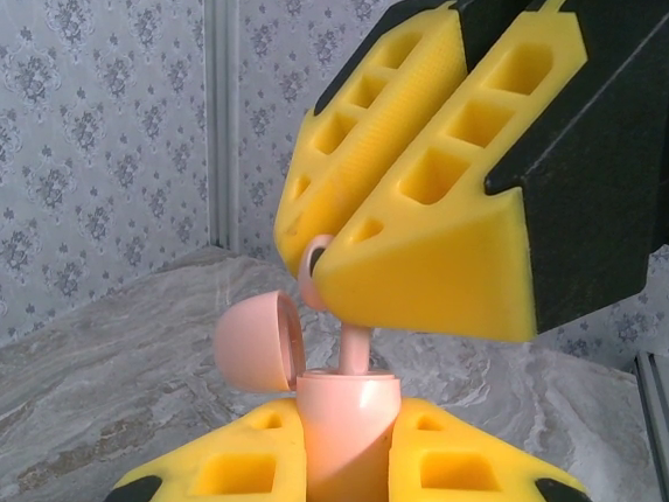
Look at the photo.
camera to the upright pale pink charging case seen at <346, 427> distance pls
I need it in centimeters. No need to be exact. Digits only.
8
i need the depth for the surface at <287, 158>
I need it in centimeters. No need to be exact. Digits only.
80
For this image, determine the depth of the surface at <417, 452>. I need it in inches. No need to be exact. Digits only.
3
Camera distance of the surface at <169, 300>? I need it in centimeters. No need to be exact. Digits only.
67
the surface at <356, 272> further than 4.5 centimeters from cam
yes
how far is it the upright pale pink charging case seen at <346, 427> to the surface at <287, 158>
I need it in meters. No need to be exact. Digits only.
0.76
